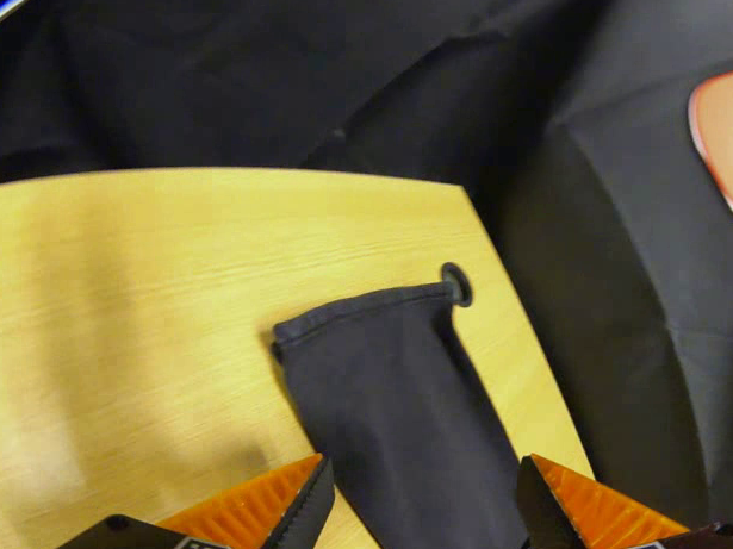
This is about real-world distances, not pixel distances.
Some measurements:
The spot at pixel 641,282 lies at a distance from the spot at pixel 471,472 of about 330 millimeters.
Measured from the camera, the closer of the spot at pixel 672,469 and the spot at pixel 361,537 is the spot at pixel 361,537.
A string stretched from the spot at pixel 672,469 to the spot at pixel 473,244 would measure 490 millimeters.
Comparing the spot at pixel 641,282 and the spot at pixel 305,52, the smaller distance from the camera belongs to the spot at pixel 641,282.
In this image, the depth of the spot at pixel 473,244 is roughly 525 millimeters.
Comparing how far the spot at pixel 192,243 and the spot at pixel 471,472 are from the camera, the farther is the spot at pixel 471,472.
